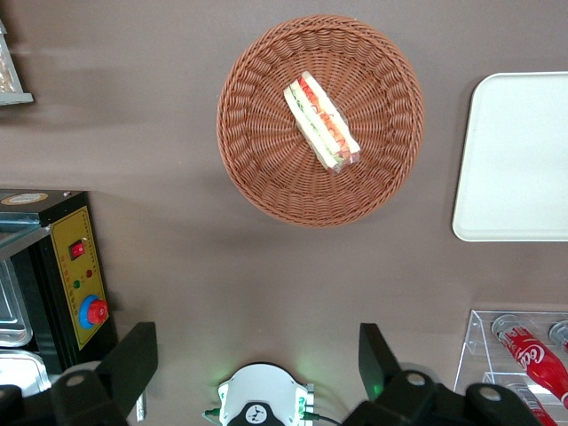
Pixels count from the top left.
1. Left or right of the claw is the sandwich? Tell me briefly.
The answer is right.
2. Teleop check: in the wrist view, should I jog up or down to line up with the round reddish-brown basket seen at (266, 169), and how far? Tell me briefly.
6.4 cm up in the tool frame.
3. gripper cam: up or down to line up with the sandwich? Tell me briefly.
Camera frame says up.
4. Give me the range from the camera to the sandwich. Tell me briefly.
Its depth is about 44.6 cm.
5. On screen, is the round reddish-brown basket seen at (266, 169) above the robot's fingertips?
Yes.
